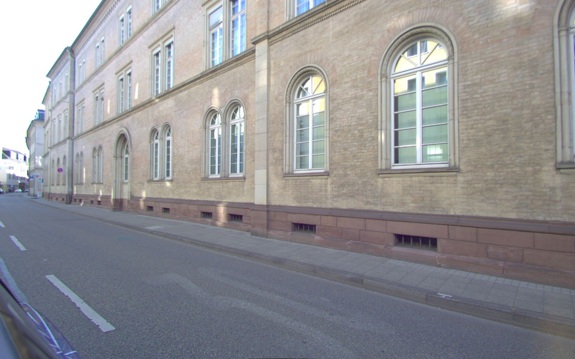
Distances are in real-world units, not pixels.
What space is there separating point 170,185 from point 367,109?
10279 mm

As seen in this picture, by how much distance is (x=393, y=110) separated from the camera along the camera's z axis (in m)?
6.50

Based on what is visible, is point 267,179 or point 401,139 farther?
point 267,179

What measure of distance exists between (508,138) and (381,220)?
2.63 meters

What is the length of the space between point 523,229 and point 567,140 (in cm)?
143

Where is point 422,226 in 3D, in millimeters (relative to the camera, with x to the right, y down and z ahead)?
(2679, 905, 5732)

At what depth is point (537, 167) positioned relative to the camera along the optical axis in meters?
4.68

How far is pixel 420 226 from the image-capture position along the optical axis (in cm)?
575

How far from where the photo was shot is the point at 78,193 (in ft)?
85.0

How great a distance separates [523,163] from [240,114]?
26.9 feet

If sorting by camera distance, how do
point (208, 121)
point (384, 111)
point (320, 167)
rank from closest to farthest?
point (384, 111)
point (320, 167)
point (208, 121)

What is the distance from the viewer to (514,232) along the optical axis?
478cm

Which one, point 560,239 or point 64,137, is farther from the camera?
point 64,137

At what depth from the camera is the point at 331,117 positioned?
736 centimetres

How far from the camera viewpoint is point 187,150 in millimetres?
12901

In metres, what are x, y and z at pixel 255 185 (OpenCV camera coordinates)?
(-0.89, 0.23, 9.73)

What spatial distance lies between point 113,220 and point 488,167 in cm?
1511

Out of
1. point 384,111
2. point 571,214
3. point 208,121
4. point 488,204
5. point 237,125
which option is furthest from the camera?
point 208,121

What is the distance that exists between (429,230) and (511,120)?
2251mm

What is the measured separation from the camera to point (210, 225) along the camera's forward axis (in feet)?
37.1

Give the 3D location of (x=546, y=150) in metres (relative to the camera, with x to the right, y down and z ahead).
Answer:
(4.03, -0.41, 4.58)

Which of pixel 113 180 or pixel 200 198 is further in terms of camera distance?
pixel 113 180

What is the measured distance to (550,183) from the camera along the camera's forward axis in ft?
14.9
